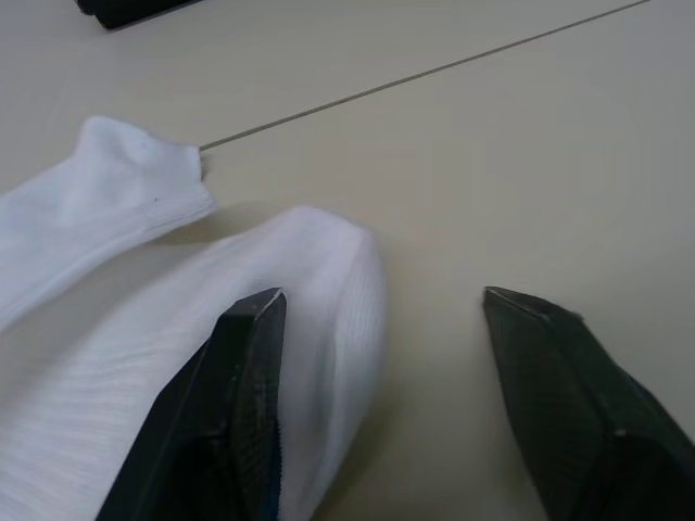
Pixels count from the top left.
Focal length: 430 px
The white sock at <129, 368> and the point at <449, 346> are 2.8 inches apart.
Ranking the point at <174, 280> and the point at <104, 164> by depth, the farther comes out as the point at <104, 164>.
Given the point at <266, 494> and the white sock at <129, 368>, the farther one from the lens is the white sock at <129, 368>.
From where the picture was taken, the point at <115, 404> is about 3.5 inches away.
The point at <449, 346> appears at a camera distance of 4.0 inches.
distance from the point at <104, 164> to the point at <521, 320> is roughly 6.3 inches
